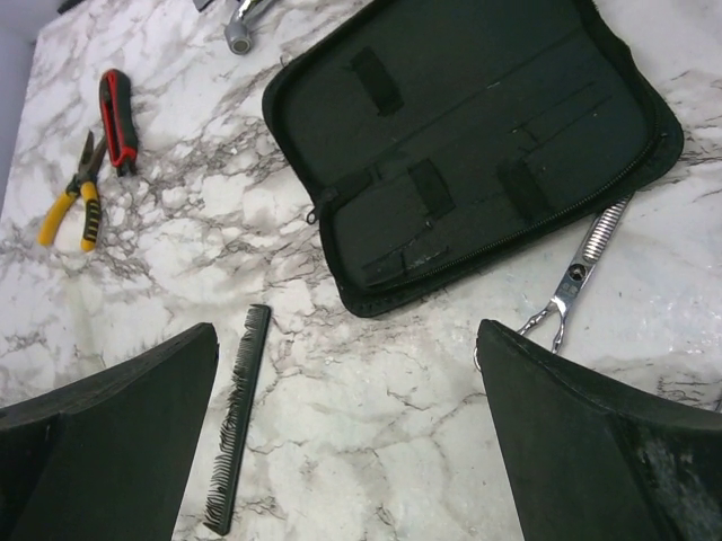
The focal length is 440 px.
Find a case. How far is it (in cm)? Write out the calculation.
Position in the image: (449, 130)
Edges: (309, 192), (619, 40)
Size in the image = sqrt((619 - 309)^2 + (192 - 40)^2) = 345 px
Real size: about 21.0 cm
Depth = focal length * real size / size in the image = 440 * 21.0 / 345 = 26.8 cm
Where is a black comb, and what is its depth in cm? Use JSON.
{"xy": [234, 428], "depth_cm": 33.7}
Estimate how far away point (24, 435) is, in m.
0.064
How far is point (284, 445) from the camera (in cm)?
31.3
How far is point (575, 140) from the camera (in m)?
0.246
